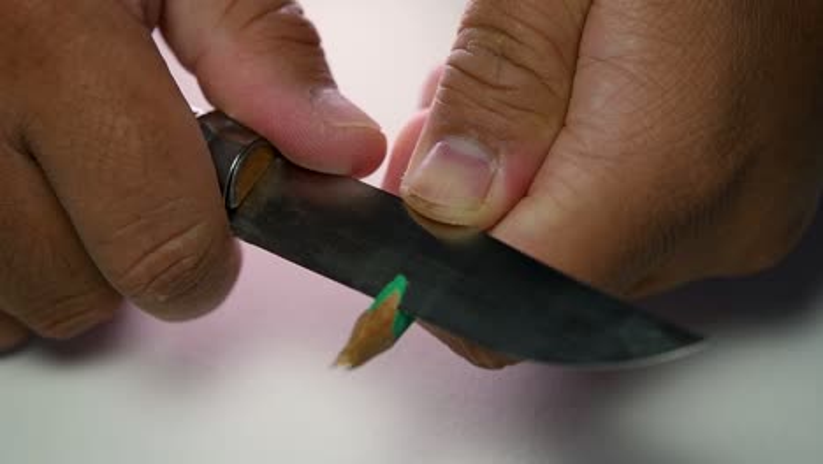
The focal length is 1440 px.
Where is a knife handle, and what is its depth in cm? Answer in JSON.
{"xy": [234, 155], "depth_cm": 25.4}
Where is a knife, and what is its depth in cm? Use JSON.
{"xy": [429, 262], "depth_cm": 22.9}
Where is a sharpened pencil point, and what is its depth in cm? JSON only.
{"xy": [377, 327], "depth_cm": 22.5}
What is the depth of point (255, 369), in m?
0.277
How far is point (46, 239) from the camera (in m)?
0.263
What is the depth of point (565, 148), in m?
0.244
